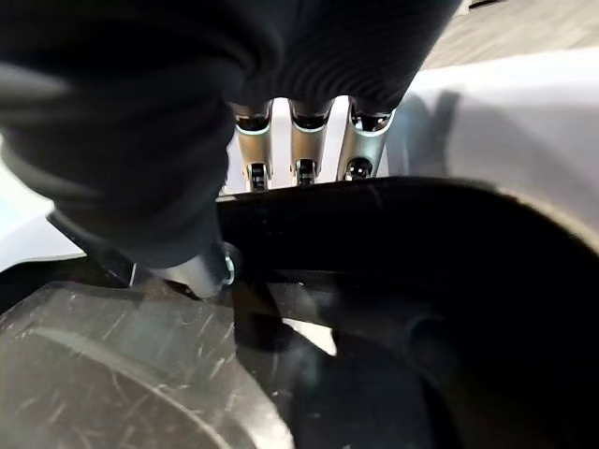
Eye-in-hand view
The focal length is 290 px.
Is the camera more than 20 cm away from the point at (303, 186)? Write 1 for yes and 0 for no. 0
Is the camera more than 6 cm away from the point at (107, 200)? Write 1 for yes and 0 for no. 1
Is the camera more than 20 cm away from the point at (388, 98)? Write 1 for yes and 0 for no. 0
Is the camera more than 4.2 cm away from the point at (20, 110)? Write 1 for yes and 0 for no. 1
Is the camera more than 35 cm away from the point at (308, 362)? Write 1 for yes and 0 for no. 0
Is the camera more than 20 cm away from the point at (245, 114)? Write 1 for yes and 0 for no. 0
